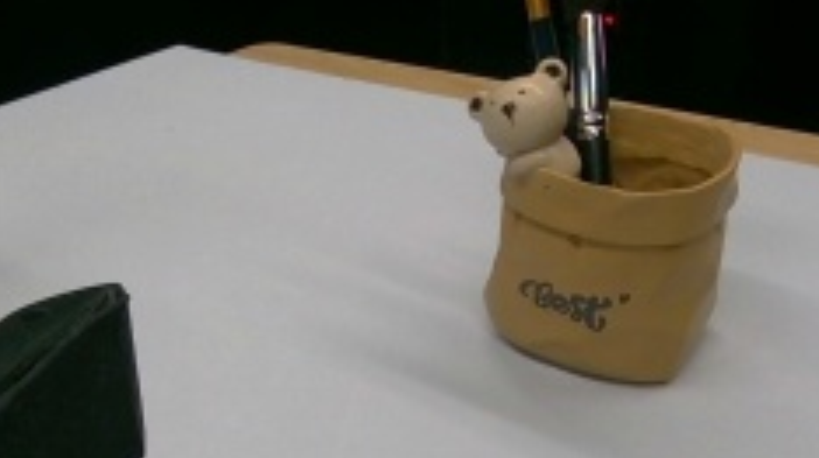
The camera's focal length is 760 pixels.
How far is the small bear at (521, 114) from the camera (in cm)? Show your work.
Real size ≈ 2.8 cm
Endpoints: (516, 79), (529, 169)
Apparent size = √((529 − 516)² + (169 − 79)²) = 91 px
Distance from the camera = focal length × real size / apparent size = 760 × 2.8 / 91 = 23.4 cm
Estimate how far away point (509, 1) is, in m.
1.613
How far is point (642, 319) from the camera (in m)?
0.248
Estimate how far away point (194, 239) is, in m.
0.377
